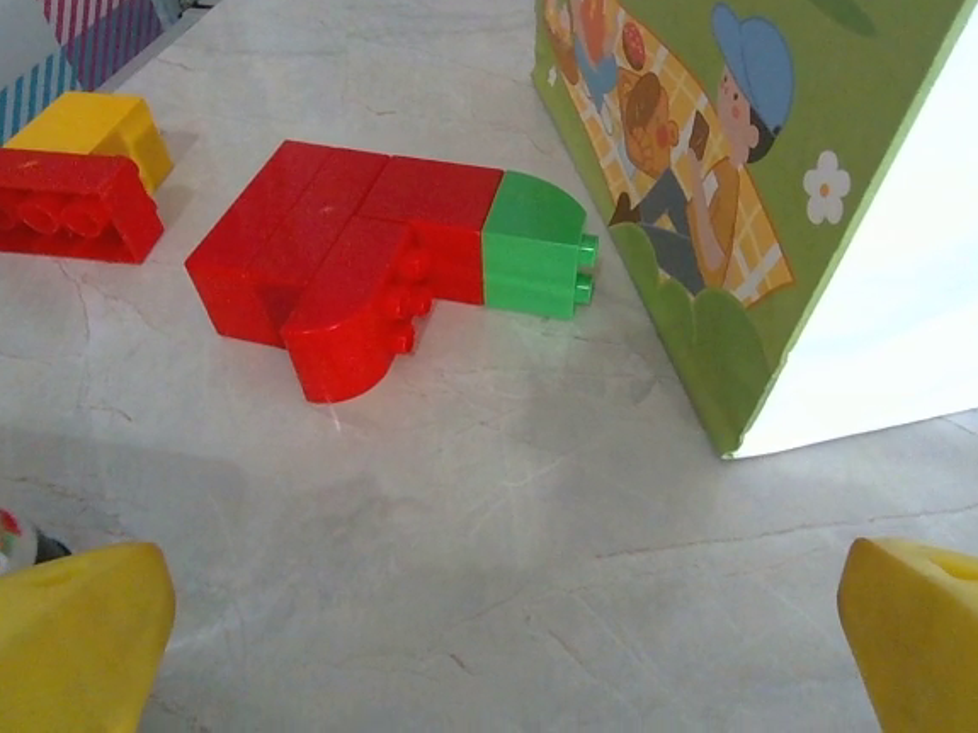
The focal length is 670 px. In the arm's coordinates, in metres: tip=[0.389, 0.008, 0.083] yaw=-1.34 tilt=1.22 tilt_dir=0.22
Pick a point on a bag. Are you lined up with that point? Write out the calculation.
Bag: pixel (762, 138)
Going straight down, the gripper lands at: (497, 709)
Gap right in the picture ≈ 0.056 m
Gap up in the picture ≈ 0.088 m
Picture right, in the arm's axes = (cos(yaw), sin(yaw)) = (cos(-1.34), sin(-1.34)) = (0.229, -0.973)
Picture up, in the arm's axes = (-sin(yaw), cos(yaw)) = (0.973, 0.229)
Move = gap right × picture right + gap up × picture up = 0.056 × (0.229, -0.973) + 0.088 × (0.973, 0.229) = (0.098, -0.034) m
Target = tip + move = (0.389, 0.008) + (0.098, -0.034) = (0.487, -0.026) m
Length of the move = √(0.098² + (-0.034)²) = 0.104 m
Lined up (within 0.02 m)? 0.104 ≥ 0.02, so no
